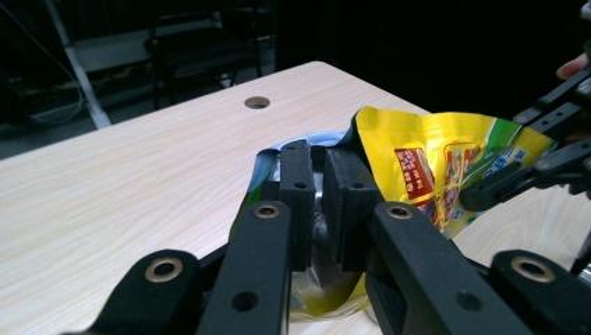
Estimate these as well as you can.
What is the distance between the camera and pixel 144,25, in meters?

1.574 m.

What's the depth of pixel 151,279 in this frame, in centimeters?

5.6 cm.

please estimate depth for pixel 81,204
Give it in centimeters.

38.3 cm.

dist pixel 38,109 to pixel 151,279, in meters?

2.115 m.

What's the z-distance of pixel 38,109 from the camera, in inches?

64.2 in.

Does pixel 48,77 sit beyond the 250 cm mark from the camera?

No.

